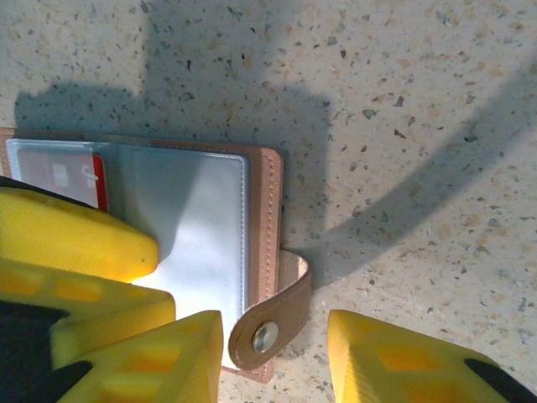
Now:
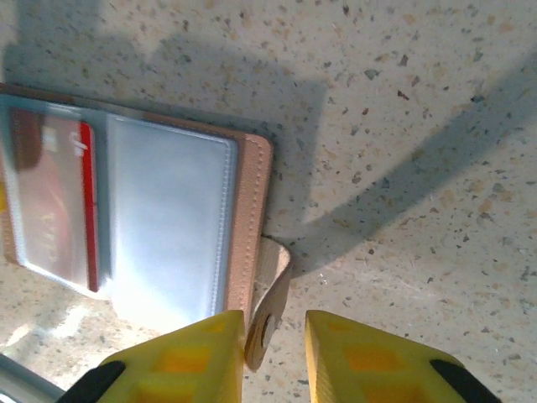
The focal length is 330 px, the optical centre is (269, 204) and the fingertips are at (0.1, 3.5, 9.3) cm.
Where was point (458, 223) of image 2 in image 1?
[456, 256]
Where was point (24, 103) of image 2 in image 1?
[35, 145]
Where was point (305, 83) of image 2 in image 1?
[305, 121]
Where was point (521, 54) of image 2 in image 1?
[511, 98]
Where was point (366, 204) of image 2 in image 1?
[366, 236]
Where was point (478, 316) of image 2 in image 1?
[478, 346]
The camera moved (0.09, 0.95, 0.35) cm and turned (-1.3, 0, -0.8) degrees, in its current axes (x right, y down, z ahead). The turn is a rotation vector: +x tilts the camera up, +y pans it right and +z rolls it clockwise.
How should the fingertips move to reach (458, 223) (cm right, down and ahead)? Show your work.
Match in image 1: (456, 256)
Lens distortion: small
Without the rotation = (456, 256) rotated by (1.3, 0, 0.8) degrees = (455, 251)
Shift in y = 251 - 223 = 28 px
Pixels from centre = 251 - 204 = 47 px
Depth = (focal length * move down - pixels from centre * move ahead) / shift = (330 * 0.95 - 47 * 0.35) / 28 = (313.5 - 16.45) / 28 = 297.05 / 28 = 10.6 cm
Right of the camera = (x - centre x) * depth / focal length = (458 - 269) * 10.6 / 330 = 6.1 cm
Down from the camera = (y - centre y) * depth / focal length = (223 - 204) * 10.6 / 330 = 0.6 cm
Offset = (right, down, depth) - fingertips = (6.1, 0.6, 10.6) - (0.1, 3.5, 9.3) = (6.0, -2.9, 1.3) cm
Between the fingers? no
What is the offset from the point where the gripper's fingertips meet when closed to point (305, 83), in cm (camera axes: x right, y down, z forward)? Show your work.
Match in image 1: (305, 121)
Lens distortion: small
Without the rotation = (305, 121) rotated by (1.3, 0, 0.8) degrees = (306, 114)
Shift in y = 114 - 83 = 31 px
Pixels from centre = 114 - 204 = -90 px
Depth = (focal length * move down - pixels from centre * move ahead) / shift = (330 * 0.95 - (-90) * 0.35) / 31 = (313.5 - (-31.5)) / 31 = 345 / 31 = 11.1 cm
Right of the camera = (x - centre x) * depth / focal length = (305 - 269) * 11.1 / 330 = 1.2 cm
Down from the camera = (y - centre y) * depth / focal length = (83 - 204) * 11.1 / 330 = -4.1 cm
Offset = (right, down, depth) - fingertips = (1.2, -4.1, 11.1) - (0.1, 3.5, 9.3) = (1.1, -7.6, 1.8) cm
Between the fingers? no
